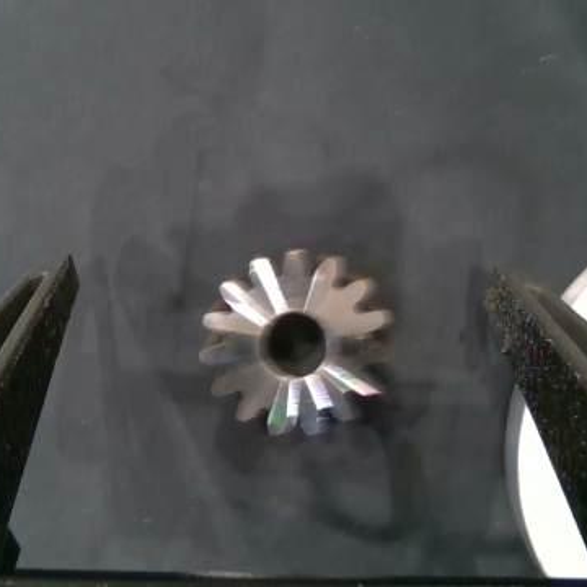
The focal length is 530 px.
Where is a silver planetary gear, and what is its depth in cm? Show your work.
Position in the image: (291, 344)
Edges: (210, 330), (376, 356)
Size in pixels = √((376 − 210)² + (356 − 330)²) = 168 px
Actual size ≈ 3.8 cm
Depth = focal length × actual size / size in pixels = 530 × 3.8 / 168 = 12.0 cm
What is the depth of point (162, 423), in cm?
14.7
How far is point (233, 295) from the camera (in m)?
0.12
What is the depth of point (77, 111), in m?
0.14
